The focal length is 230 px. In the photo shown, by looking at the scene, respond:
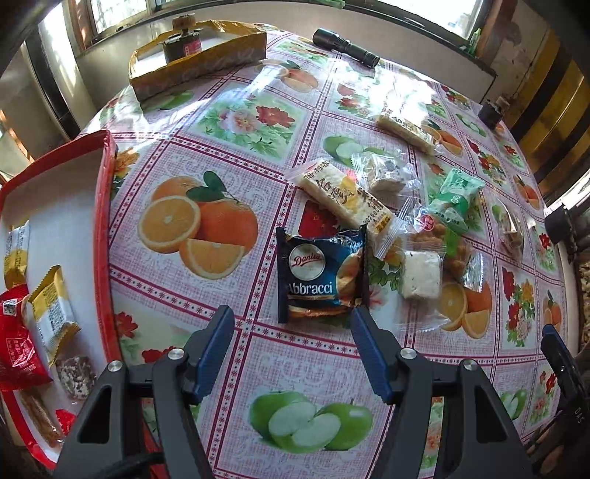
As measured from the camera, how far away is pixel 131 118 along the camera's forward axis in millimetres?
174

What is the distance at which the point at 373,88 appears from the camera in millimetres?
291

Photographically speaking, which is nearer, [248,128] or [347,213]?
[347,213]

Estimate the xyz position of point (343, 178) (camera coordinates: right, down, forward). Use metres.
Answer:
(0.041, -0.057, 0.173)

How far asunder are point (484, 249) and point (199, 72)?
1.278 ft

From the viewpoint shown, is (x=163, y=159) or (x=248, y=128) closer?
(x=163, y=159)

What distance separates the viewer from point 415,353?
0.238 ft

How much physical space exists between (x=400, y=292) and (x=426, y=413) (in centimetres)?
11.9

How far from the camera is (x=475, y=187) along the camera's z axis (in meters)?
0.188

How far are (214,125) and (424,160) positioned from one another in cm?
23.5

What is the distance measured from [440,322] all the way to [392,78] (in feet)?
1.476

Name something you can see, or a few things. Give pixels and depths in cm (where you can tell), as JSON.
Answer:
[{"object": "yellow-white wafer packet", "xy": [51, 313]}, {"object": "red tray", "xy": [105, 206], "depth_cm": 11.3}]

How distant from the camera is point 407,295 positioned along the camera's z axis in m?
0.149

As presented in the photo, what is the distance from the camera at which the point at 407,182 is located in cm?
18.8

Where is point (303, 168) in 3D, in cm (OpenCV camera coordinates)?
(1.0, -6.9, 18.5)

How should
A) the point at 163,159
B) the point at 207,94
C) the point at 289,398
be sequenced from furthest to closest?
the point at 207,94, the point at 163,159, the point at 289,398

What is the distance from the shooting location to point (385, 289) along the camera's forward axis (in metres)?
0.162

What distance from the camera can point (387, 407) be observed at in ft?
0.413
